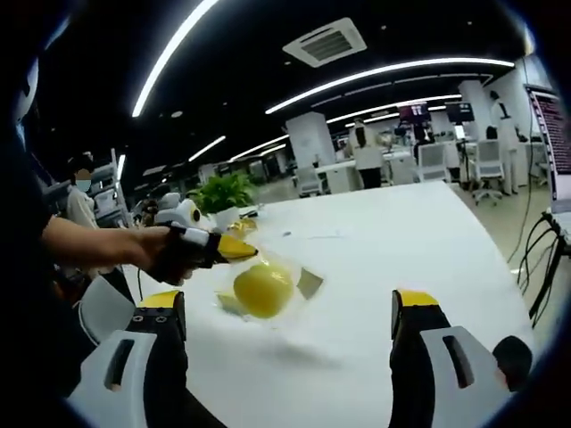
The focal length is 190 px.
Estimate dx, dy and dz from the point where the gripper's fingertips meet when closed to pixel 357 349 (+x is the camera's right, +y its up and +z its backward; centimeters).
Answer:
(9.0, -14.4, -7.8)

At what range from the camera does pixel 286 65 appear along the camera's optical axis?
274.5 cm

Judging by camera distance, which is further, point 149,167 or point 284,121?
point 284,121

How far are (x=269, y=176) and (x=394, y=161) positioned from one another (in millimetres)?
4011

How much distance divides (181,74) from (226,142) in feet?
11.351

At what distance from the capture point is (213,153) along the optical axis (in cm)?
547.7

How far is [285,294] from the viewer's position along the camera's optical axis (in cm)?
20.8

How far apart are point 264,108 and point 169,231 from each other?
497.5 centimetres

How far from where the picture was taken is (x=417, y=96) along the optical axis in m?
4.114

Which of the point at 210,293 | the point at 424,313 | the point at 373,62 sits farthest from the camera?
the point at 373,62

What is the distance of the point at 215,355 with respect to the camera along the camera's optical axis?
0.810 ft

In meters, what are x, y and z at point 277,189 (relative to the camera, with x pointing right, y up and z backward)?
(-0.283, 0.663, -5.573)

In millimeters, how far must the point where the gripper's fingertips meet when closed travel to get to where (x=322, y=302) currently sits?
247

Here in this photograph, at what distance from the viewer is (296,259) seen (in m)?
0.540

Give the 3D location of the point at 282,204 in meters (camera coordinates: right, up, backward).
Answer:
(-0.037, 0.053, -1.393)

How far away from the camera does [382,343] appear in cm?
19.7

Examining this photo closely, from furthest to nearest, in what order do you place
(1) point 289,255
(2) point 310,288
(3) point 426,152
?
(3) point 426,152 → (1) point 289,255 → (2) point 310,288

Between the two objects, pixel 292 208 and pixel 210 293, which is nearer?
pixel 210 293

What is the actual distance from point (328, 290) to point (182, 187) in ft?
19.353

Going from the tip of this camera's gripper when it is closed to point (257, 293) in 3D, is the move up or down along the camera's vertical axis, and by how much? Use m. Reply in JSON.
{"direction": "down", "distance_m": 0.043}

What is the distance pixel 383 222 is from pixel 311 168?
10.525 ft

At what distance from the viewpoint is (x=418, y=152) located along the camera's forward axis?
1.954m

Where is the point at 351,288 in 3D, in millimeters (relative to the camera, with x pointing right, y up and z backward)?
(130, -157, -347)

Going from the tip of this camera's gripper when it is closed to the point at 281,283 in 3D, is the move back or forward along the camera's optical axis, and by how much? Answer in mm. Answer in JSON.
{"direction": "forward", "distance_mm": 84}

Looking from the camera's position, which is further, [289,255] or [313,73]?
[313,73]

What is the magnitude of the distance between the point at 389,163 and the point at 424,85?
4316 mm

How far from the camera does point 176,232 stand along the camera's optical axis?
0.242 m
